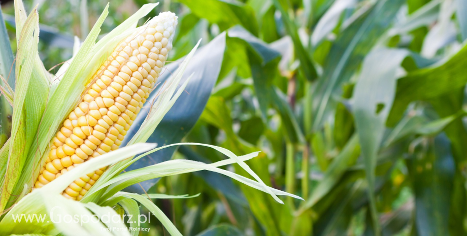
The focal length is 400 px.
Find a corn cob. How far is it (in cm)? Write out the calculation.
Location: (109, 104)
Opposite edges: (40, 187), (171, 13)
Apparent size = sqrt((171 - 40)^2 + (187 - 13)^2) = 218 px
True size ≈ 19.7 cm
Depth = focal length * true size / apparent size = 400 * 19.7 / 218 = 36.1 cm
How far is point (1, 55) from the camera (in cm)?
39.2
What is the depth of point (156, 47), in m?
0.370
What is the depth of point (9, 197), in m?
0.341
